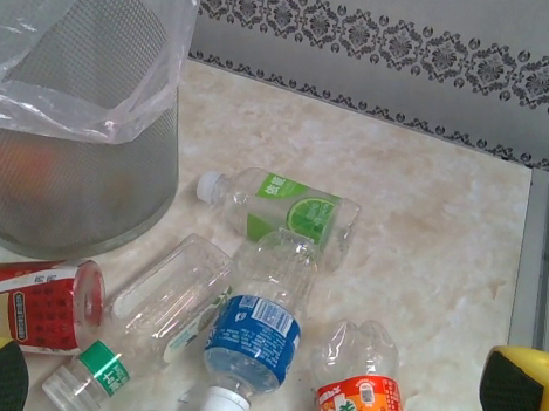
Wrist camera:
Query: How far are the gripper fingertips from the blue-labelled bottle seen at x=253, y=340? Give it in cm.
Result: 23.6 cm.
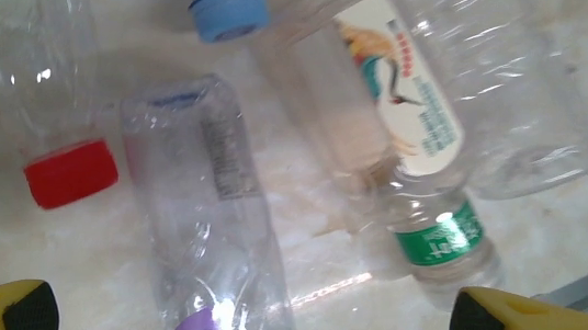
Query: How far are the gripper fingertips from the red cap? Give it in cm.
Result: 9.0 cm.
